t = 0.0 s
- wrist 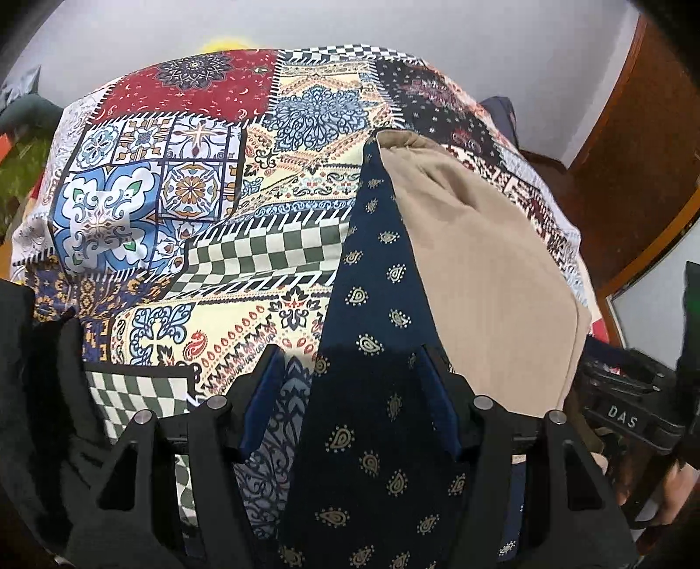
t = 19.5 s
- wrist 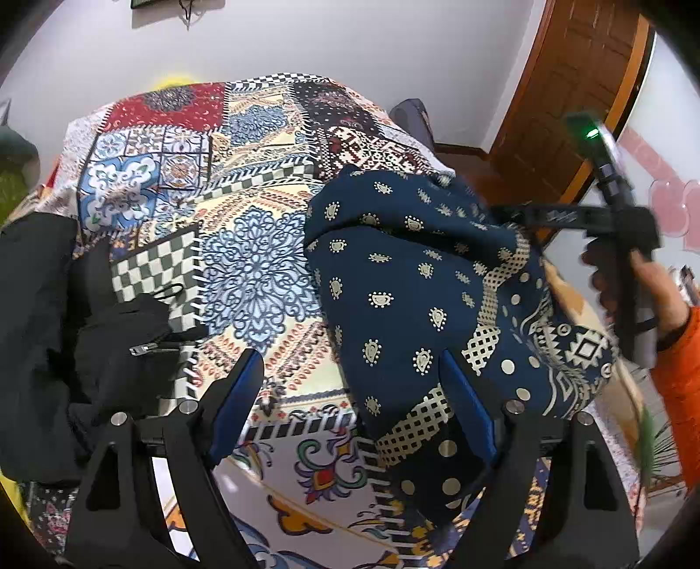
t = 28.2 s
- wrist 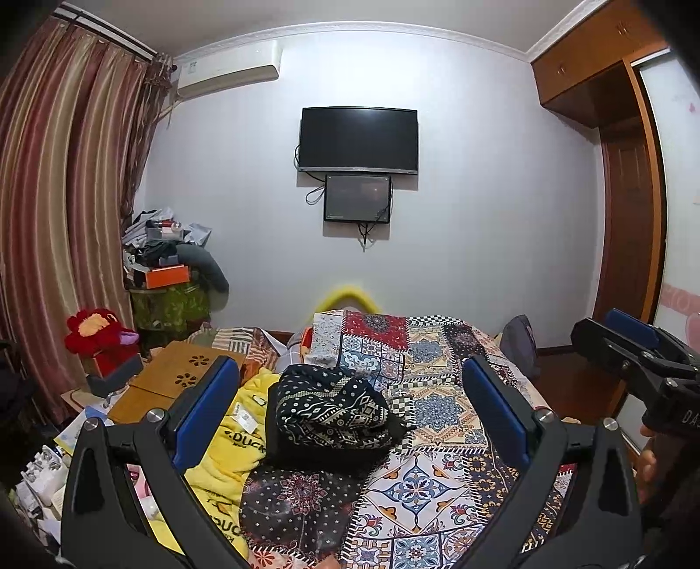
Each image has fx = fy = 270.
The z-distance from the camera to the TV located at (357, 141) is 1447 millimetres.
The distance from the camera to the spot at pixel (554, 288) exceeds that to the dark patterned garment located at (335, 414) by 1236 millimetres.
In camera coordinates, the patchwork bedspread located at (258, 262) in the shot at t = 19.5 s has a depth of 207 millimetres.
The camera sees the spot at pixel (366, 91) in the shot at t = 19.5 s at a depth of 1160 millimetres.
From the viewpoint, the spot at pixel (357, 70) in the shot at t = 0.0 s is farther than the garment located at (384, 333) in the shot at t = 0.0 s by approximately 177 millimetres.
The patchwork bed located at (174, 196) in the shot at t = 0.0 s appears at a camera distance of 209 millimetres.
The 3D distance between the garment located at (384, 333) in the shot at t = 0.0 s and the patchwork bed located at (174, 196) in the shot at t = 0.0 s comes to 229 millimetres.
